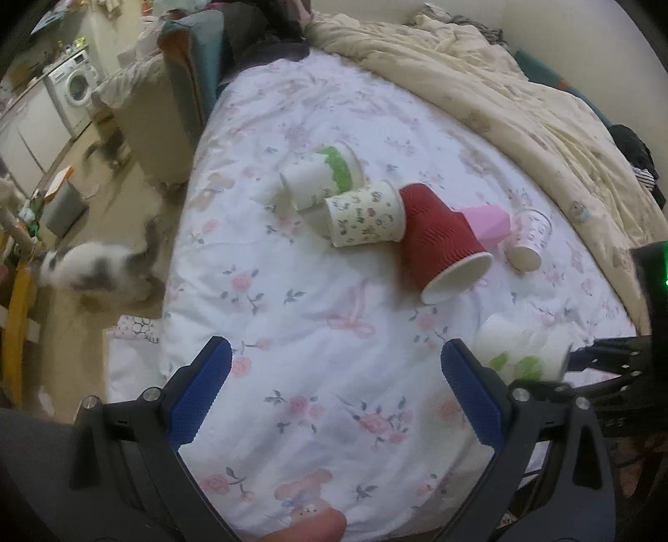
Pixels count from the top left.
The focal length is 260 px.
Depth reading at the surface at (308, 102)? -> about 0.419 metres
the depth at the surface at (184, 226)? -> about 0.263 metres
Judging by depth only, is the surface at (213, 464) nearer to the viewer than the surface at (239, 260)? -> yes
